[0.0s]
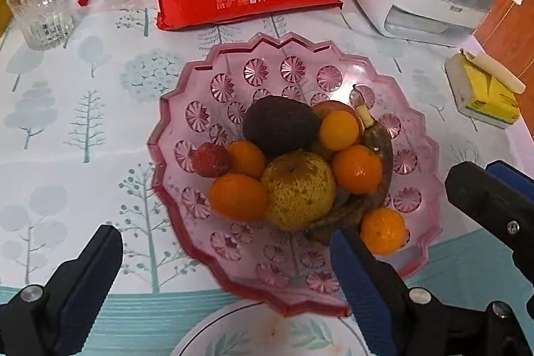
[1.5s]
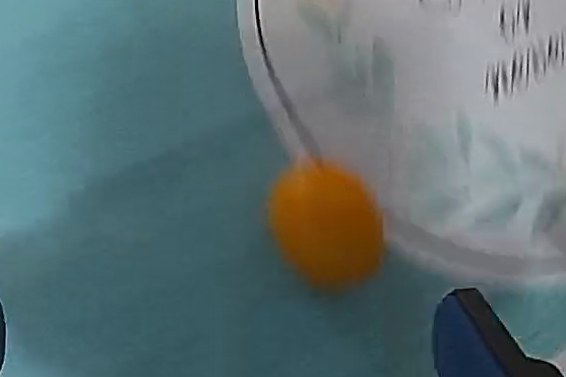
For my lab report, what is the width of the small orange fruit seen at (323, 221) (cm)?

3

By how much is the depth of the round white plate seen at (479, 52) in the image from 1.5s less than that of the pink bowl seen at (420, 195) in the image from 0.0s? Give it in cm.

5

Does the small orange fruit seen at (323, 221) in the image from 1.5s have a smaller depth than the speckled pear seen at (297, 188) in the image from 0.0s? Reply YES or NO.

YES.

